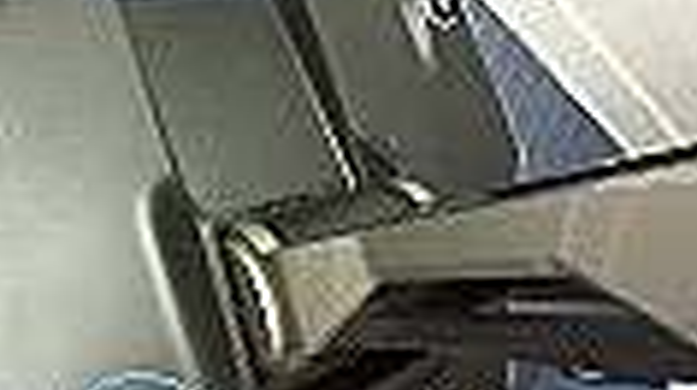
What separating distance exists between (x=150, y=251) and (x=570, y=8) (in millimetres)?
981

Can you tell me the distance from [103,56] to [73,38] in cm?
2.6

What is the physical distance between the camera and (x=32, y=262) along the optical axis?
0.360m

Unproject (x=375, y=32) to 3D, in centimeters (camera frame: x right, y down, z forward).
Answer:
(2.6, -17.2, 58.8)

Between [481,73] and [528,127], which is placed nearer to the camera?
[481,73]

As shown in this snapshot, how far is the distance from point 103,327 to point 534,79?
1.035 m

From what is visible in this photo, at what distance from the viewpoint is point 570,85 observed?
1.223 meters

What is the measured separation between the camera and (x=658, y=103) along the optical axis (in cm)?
120.3

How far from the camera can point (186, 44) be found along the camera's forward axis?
522mm

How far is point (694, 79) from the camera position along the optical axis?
3.681 feet

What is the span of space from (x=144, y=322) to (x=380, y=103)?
1.072ft

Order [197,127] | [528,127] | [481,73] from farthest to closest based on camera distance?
[528,127]
[481,73]
[197,127]

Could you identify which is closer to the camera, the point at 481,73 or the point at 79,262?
the point at 79,262

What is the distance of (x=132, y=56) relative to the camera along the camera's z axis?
0.450 m

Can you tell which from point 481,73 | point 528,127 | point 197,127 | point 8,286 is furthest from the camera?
point 528,127

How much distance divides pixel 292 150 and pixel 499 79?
702 mm

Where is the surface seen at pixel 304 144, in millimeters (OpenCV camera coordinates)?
(-46, -50, 541)

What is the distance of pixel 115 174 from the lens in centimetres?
41.1

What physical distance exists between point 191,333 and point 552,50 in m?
1.019

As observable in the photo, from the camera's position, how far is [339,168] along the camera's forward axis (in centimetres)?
55.1

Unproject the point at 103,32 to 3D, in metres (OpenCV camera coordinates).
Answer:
(-0.209, -0.139, 0.442)

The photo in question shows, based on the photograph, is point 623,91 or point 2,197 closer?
point 2,197

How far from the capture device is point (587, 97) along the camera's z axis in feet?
4.038
